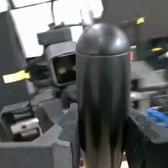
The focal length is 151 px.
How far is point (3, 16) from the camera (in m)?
2.541
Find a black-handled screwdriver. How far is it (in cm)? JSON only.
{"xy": [102, 70], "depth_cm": 6.4}
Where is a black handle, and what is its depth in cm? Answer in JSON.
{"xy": [94, 123], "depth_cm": 7.3}
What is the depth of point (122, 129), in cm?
8.0
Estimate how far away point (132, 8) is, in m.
2.716
